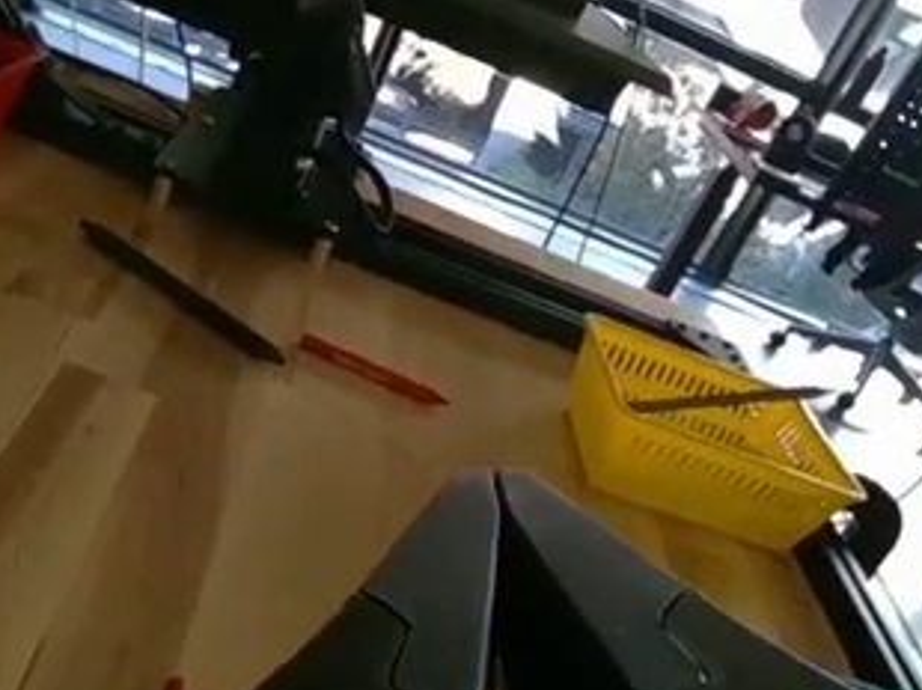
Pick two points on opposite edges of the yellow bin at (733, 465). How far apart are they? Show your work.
Physical size ≈ 16.1 cm
Edge pixels: (572, 392), (858, 501)
Size in pixels = √((858 - 572)² + (501 - 392)²) = 306 px
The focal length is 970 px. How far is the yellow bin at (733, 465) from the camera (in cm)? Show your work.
Distance = focal length × physical size / size in pixels = 970 × 16.1 / 306 = 51.0 cm
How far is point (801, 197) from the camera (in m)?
2.248
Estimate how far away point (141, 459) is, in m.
0.392
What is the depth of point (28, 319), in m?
0.439
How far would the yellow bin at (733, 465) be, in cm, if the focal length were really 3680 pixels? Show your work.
Distance = focal length × physical size / size in pixels = 3680 × 16.1 / 306 = 193.6 cm
